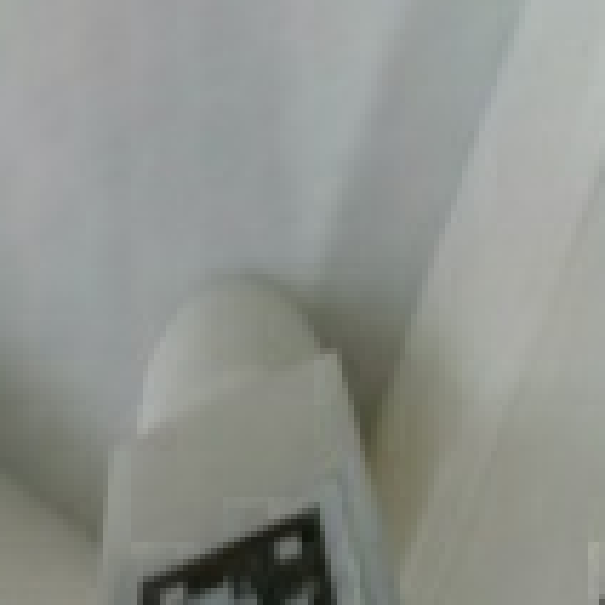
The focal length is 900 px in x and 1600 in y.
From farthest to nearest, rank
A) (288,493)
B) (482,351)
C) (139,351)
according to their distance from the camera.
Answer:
1. (139,351)
2. (482,351)
3. (288,493)

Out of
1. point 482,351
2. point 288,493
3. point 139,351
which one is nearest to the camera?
point 288,493

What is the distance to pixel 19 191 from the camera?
13.5 centimetres

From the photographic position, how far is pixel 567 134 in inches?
4.56

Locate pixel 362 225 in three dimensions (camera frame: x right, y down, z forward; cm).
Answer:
(0.9, -0.7, 14.2)

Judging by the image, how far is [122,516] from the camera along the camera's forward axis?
10.4 cm

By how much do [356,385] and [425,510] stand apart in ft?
0.085

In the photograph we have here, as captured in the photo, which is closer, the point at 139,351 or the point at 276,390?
the point at 276,390

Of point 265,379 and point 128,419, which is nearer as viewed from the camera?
point 265,379

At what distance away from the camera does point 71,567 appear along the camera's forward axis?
138mm

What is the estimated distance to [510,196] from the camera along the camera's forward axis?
125 mm

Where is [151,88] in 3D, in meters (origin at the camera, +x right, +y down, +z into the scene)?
(-0.023, -0.018, 0.135)

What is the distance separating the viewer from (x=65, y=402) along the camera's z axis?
14.1cm

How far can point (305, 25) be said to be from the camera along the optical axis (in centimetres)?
13.6

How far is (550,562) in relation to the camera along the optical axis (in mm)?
127

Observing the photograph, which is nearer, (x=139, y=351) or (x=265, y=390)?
(x=265, y=390)

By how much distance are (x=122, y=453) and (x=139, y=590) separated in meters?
0.022

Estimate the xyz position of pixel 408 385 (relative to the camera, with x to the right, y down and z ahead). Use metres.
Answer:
(0.016, 0.007, 0.140)

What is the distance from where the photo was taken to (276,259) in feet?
0.464

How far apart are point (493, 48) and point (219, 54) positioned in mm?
41

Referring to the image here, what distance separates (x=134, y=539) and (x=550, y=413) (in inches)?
2.25

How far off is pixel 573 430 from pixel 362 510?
0.042 metres

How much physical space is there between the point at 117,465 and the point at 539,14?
0.069m
